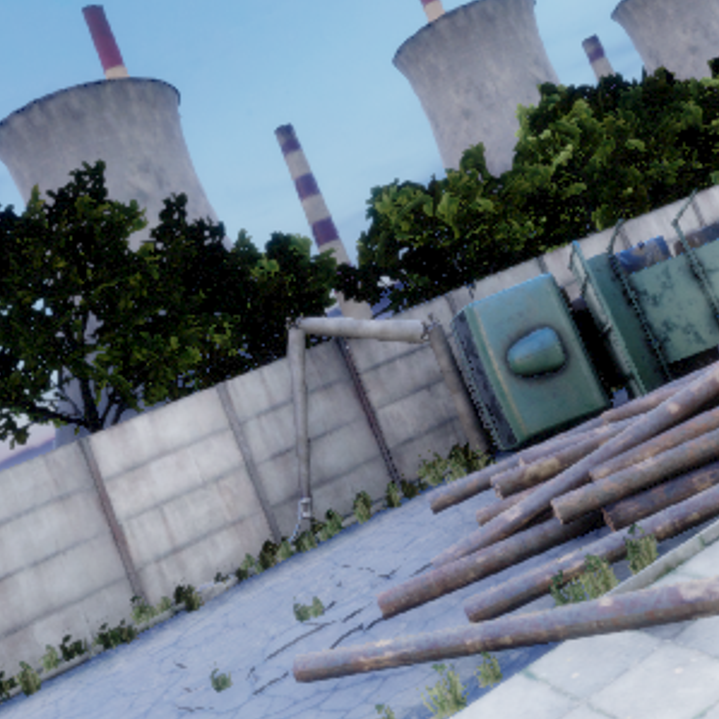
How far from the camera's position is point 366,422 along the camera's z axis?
705 inches

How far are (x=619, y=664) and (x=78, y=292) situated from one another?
524 inches

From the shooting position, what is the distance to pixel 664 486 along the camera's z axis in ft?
32.9

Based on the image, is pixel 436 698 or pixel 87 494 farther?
pixel 87 494

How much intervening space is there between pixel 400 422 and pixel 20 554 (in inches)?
321

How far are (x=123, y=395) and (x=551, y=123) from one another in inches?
571

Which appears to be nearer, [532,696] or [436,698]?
[532,696]

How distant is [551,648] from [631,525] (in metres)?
1.92

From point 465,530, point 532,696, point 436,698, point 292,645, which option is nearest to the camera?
point 532,696

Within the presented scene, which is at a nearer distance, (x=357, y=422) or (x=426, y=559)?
(x=426, y=559)

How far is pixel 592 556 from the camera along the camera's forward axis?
8.33m

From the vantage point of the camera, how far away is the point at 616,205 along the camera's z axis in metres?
21.2

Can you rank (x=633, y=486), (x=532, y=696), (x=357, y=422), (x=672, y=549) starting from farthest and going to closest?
(x=357, y=422) → (x=633, y=486) → (x=672, y=549) → (x=532, y=696)

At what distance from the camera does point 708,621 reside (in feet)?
23.5

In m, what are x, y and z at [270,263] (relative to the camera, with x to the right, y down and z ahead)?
(-2.72, -3.10, 23.58)

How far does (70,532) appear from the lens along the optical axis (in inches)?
626

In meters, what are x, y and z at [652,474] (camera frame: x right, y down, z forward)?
(3.73, 1.39, 9.95)

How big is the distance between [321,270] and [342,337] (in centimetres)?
652

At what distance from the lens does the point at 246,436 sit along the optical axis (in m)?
17.0

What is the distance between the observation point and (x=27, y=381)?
20570 mm

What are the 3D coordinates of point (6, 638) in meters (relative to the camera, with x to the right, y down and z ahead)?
(-6.54, 5.02, 15.35)

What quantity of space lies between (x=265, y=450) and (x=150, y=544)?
2.91 meters

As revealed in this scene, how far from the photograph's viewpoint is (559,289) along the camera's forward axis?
48.3 feet
